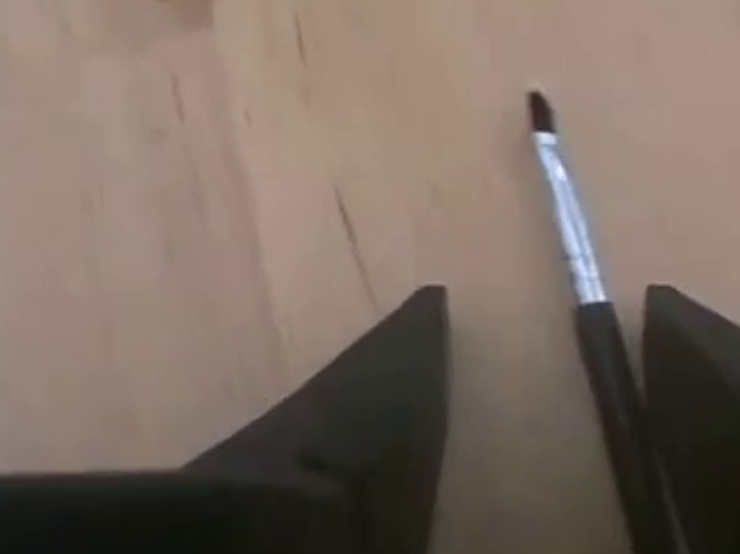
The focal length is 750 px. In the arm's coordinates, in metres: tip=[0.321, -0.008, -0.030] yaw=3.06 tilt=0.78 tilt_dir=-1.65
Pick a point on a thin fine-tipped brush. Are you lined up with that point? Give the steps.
Thin fine-tipped brush: at (562, 202)
Where the gripper would land if lowered straight down: (553, 319)
Gap right in the image ≈ 0.000 m
Gap up in the image ≈ 0.011 m
Image right, in the arm's axes = (cos(yaw), sin(yaw)) = (cos(3.06), sin(3.06)) = (-0.997, 0.082)
Image up, in the arm's axes = (-sin(yaw), cos(yaw)) = (-0.082, -0.997)
Move = gap right * image right + gap up * image up = 0.000 * (-0.997, 0.082) + 0.011 * (-0.082, -0.997) = (-0.001, -0.011) m
New position = tip + move = (0.321, -0.008) + (-0.001, -0.011) = (0.320, -0.019) m
Distance to move = sqrt((-0.001)^2 + (-0.011)^2) = 0.011 m
Lined up (within 0.02 m)? 0.011 < 0.02, so yes
